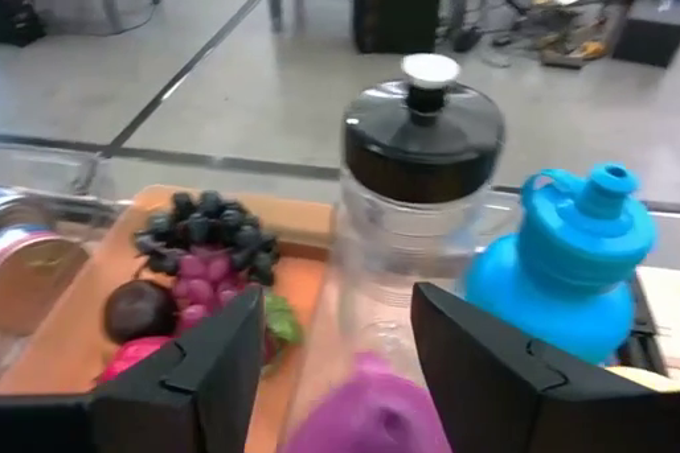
If you read the photo like a line of English text, does the blue bottle near (548, 276) come before or after the middle?
=> after
Suppose you trimmed away the left half of the picture. Would most of the blue bottle near (548, 276) remain?
=> yes
